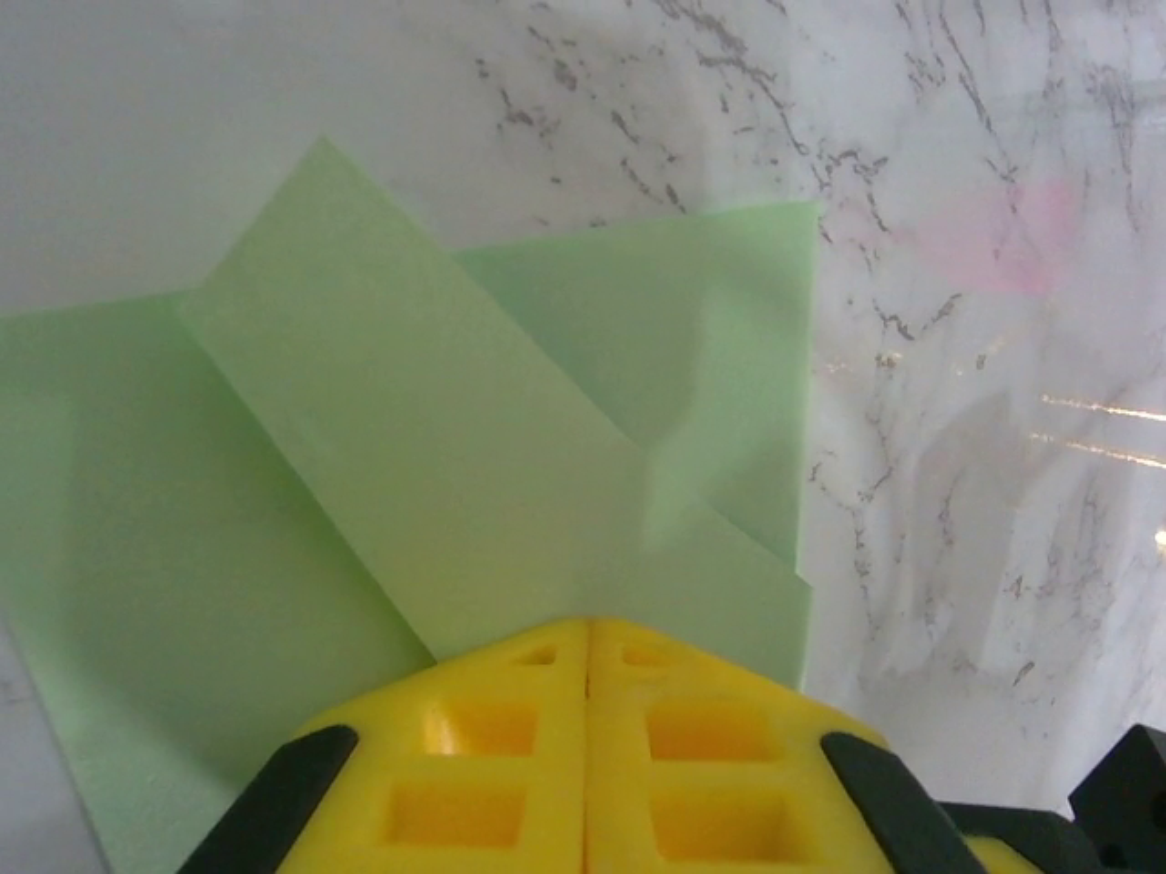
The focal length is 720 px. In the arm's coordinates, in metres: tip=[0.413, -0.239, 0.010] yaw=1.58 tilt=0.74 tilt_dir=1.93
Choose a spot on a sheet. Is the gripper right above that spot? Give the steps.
Sheet: pixel (439, 419)
Spot straight below the gripper: (587, 656)
Error right in the image ≈ -0.021 m
Error up in the image ≈ 0.036 m
Image right, in the arm's axes = (cos(yaw), sin(yaw)) = (cos(1.58), sin(1.58)) = (-0.009, 1.000)
Image up, in the arm's axes = (-sin(yaw), cos(yaw)) = (-1.000, -0.009)
Move = error right × image right + error up × image up = -0.021 × (-0.009, 1.000) + 0.036 × (-1.000, -0.009) = (-0.036, -0.021) m
Goal = tip + move = (0.413, -0.239) + (-0.036, -0.021) = (0.377, -0.260) m
Length of the move = √((-0.036)² + (-0.021)²) = 0.042 m
Lined up (within 0.02 m)? 0.042 ≥ 0.02, so no
